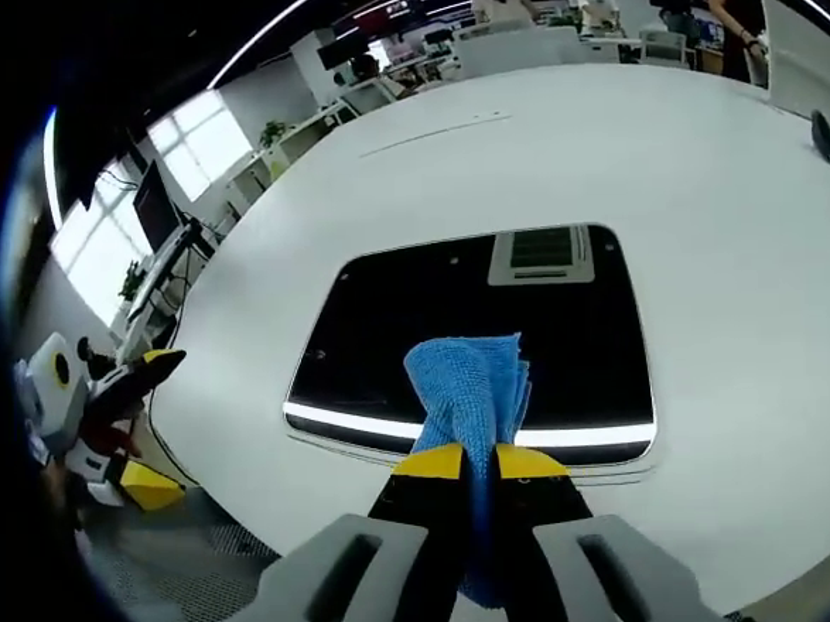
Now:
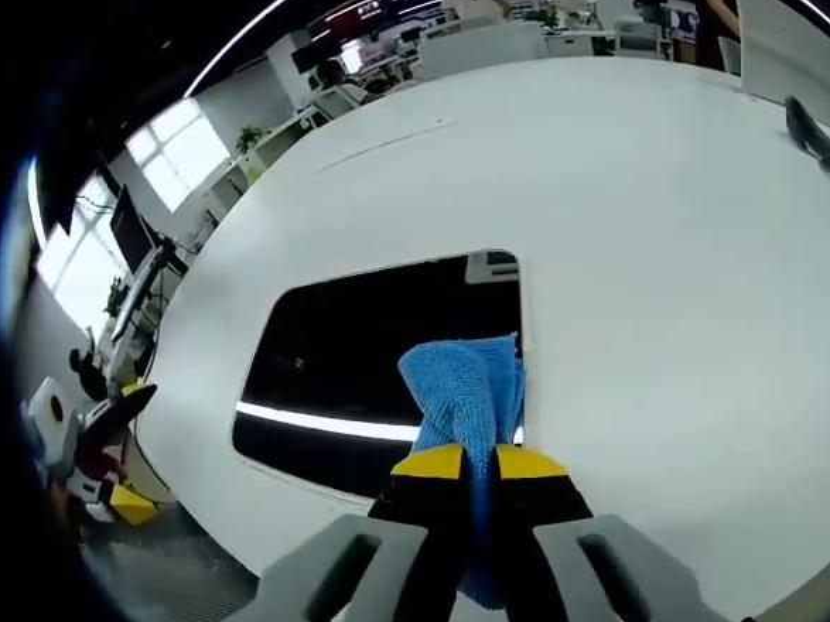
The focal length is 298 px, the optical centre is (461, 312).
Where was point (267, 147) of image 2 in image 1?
[291, 142]
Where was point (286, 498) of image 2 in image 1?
[364, 480]
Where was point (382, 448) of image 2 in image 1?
hidden
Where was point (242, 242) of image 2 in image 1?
[285, 220]
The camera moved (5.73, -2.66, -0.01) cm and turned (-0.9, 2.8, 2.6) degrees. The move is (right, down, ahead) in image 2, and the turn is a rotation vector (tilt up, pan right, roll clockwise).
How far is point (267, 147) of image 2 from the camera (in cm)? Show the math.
In image 1: (291, 142)
Lens distortion: too large to triangulate
Depth by eye ≈ 274.7 cm
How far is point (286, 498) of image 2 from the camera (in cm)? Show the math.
In image 1: (364, 480)
Lens distortion: too large to triangulate
Depth by eye ≈ 14.1 cm
